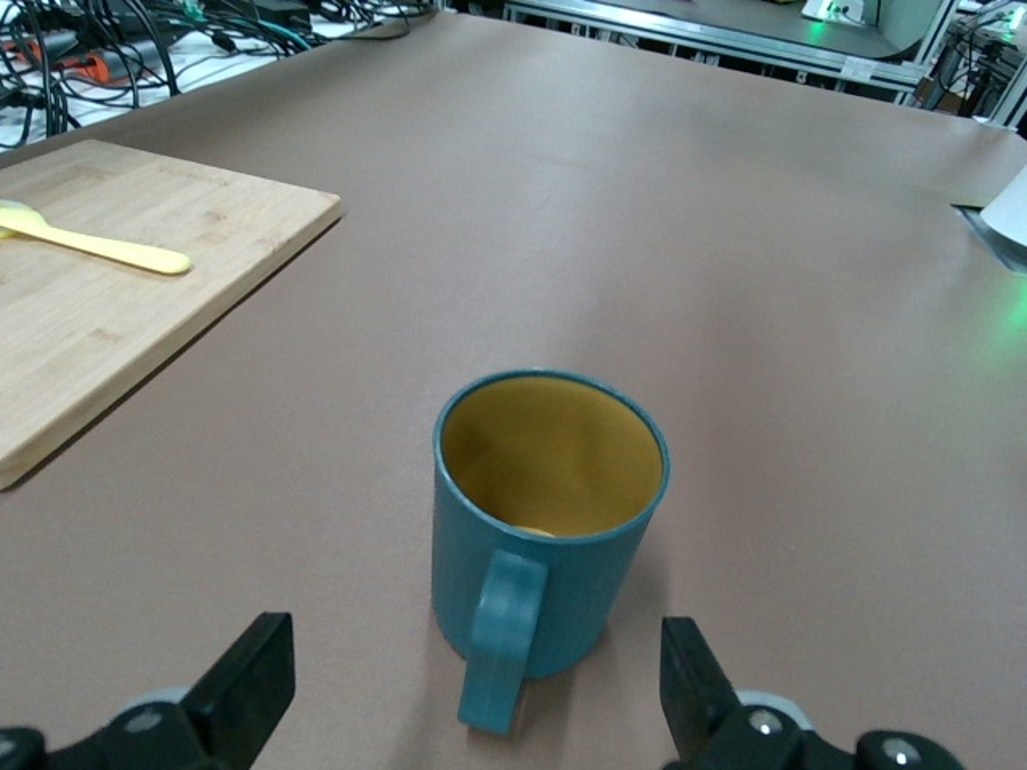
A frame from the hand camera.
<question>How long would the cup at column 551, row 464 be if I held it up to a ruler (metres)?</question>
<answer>0.116 m.</answer>
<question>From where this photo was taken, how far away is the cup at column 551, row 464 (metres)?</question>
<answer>0.260 m.</answer>
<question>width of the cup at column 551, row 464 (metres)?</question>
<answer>0.070 m.</answer>
